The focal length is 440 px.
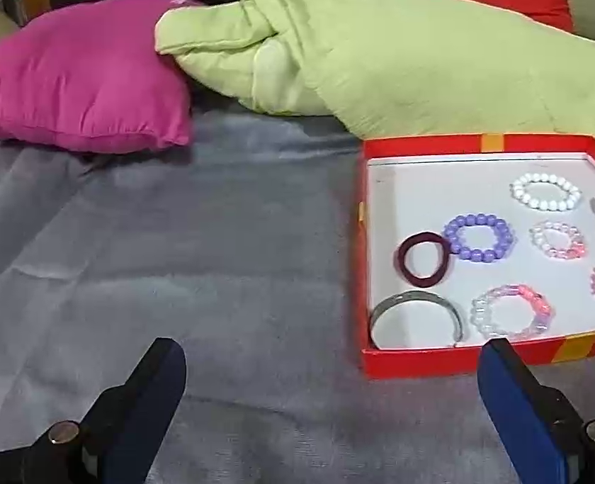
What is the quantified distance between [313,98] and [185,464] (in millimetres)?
381

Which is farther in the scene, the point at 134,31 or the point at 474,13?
the point at 134,31

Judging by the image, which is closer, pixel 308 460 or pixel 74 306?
pixel 308 460

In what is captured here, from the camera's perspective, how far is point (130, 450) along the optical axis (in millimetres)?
77

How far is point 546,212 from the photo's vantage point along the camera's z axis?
343 mm

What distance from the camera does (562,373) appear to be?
0.23 meters

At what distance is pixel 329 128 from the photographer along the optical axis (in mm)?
509

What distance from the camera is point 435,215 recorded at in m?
0.37

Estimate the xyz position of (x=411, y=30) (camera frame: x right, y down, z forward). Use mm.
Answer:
(118, -224, 409)

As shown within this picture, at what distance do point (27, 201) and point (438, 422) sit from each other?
0.51 meters

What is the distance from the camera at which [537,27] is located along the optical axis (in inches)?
15.97

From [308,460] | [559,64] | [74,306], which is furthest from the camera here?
[559,64]

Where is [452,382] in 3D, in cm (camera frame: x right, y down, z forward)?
(9.3, 8.6, 24.2)

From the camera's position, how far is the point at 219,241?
0.39 m

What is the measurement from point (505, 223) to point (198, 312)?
260 millimetres

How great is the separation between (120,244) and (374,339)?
0.27m

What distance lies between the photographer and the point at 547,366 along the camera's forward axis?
0.23 m

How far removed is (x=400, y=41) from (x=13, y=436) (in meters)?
0.50

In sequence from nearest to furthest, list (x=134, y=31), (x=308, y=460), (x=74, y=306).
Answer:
(x=308, y=460), (x=74, y=306), (x=134, y=31)

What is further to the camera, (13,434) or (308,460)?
(13,434)

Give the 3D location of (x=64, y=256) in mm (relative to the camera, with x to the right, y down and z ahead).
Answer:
(-245, 17, 410)

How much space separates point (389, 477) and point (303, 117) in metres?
0.42

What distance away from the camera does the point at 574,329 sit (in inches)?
9.66
